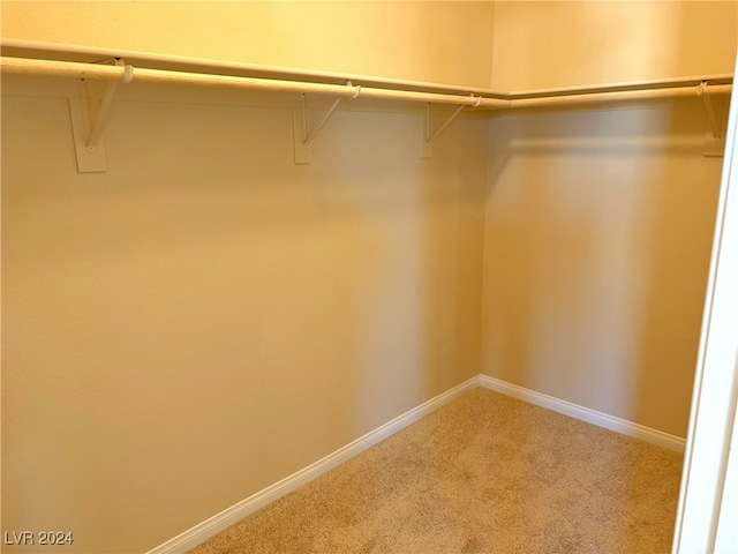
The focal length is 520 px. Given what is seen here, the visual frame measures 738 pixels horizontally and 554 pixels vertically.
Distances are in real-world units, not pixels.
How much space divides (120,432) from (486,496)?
1381 mm

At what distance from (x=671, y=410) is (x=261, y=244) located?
77.8 inches

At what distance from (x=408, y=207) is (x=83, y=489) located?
5.34 feet

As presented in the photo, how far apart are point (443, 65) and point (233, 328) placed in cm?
150

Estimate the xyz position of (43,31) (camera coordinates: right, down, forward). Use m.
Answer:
(-0.81, -0.61, 1.31)

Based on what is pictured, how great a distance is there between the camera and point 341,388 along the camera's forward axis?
2.28 m

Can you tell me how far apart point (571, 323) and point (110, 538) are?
7.08ft

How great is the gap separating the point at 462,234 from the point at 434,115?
63cm

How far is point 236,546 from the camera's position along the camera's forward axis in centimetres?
186

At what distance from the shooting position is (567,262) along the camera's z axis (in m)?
2.58

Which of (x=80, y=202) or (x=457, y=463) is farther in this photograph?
(x=457, y=463)

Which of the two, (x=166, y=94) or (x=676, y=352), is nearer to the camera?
(x=166, y=94)

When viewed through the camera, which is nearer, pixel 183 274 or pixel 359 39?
pixel 183 274

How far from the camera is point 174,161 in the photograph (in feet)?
5.25

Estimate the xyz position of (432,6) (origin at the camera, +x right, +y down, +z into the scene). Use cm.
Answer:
(28, -118, 228)

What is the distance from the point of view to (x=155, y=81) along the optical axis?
1.28 meters

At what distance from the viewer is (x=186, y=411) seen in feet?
5.82

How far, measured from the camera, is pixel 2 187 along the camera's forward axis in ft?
4.30

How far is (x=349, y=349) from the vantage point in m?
2.27

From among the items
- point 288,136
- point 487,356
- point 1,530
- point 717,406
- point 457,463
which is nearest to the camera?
point 717,406

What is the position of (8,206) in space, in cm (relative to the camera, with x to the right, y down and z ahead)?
(-91, -18, 132)

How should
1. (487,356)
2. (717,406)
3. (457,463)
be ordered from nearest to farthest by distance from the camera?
(717,406) < (457,463) < (487,356)

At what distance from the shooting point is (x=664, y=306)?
2.32 m
